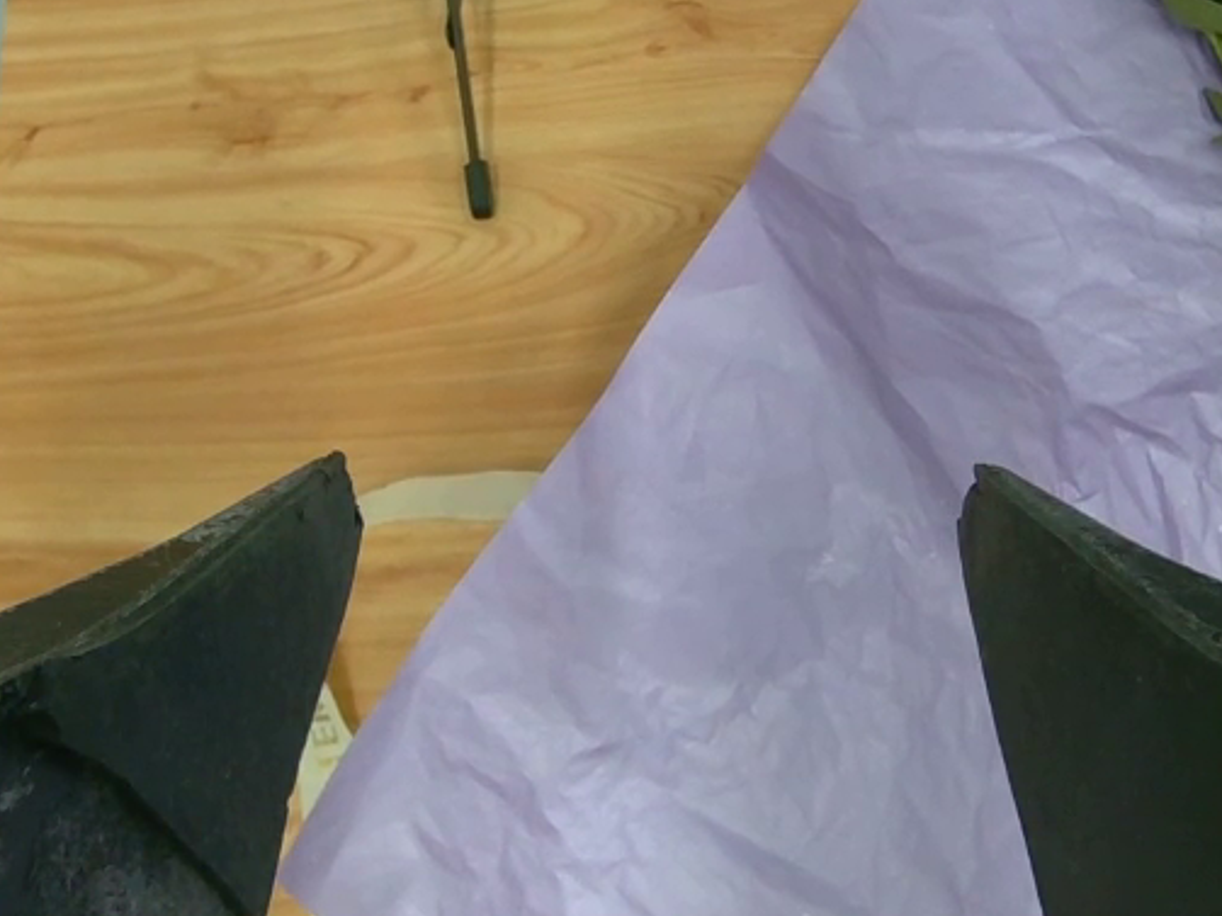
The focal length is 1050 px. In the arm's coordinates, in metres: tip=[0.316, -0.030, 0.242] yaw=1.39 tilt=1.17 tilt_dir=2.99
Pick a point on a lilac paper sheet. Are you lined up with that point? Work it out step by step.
Lilac paper sheet: pixel (681, 749)
Spot straight below the gripper: (693, 578)
Error right in the image ≈ -0.003 m
Error up in the image ≈ -0.048 m
Image right, in the arm's axes = (cos(yaw), sin(yaw)) = (cos(1.39), sin(1.39)) = (0.180, 0.984)
Image up, in the arm's axes = (-sin(yaw), cos(yaw)) = (-0.984, 0.180)
Move = error right × image right + error up × image up = -0.003 × (0.180, 0.984) + (-0.048) × (-0.984, 0.180) = (0.047, -0.012) m
Target = tip + move = (0.316, -0.030) + (0.047, -0.012) = (0.363, -0.042) m
Length of the move = √(0.047² + (-0.012)²) = 0.049 m
Lined up (within 0.02 m)? 0.049 ≥ 0.02, so no
